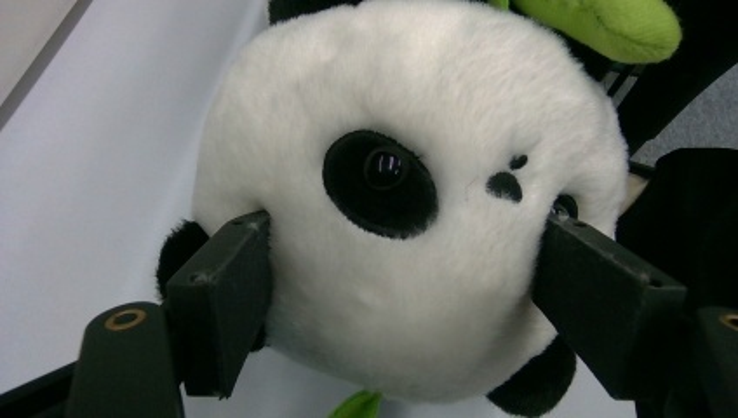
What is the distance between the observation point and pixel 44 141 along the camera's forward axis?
0.183 meters

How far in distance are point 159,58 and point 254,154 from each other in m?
0.160

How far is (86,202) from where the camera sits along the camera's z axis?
0.174 meters

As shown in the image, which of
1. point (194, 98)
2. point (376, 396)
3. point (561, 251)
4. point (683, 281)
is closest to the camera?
point (561, 251)

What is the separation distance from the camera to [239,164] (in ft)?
0.284

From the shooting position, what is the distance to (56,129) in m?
0.186

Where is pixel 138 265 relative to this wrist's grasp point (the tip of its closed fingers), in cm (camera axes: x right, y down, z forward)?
(-11.2, 1.7, 5.3)

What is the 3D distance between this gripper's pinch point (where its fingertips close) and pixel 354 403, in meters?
0.079

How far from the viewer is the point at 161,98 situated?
0.652 ft

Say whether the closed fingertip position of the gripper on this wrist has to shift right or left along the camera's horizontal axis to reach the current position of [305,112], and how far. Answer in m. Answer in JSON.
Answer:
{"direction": "left", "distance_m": 0.026}

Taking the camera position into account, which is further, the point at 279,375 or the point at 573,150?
the point at 279,375

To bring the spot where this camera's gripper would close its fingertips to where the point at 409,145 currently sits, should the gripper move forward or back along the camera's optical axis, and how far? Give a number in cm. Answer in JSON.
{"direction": "back", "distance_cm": 2.1}

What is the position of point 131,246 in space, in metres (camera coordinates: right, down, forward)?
(-0.107, 0.017, 0.169)

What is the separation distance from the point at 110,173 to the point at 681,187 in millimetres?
408

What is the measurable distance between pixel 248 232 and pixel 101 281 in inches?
4.92

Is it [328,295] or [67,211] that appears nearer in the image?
[328,295]

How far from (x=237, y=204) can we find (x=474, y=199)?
0.058 meters

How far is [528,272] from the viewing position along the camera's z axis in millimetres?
87

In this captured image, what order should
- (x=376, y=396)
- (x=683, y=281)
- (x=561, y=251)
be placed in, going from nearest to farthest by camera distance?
1. (x=561, y=251)
2. (x=376, y=396)
3. (x=683, y=281)

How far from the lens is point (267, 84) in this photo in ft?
0.301

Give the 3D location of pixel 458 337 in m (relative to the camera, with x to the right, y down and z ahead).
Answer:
(0.024, 0.034, 0.101)

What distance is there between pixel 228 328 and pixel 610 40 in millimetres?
105

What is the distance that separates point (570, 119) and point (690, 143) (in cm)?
135.1

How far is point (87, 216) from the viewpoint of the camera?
0.172 metres

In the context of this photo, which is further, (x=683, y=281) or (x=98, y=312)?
(x=683, y=281)

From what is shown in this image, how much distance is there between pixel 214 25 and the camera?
220 millimetres

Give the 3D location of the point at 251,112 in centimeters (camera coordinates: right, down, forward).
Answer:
(-2.7, -2.3, 8.8)
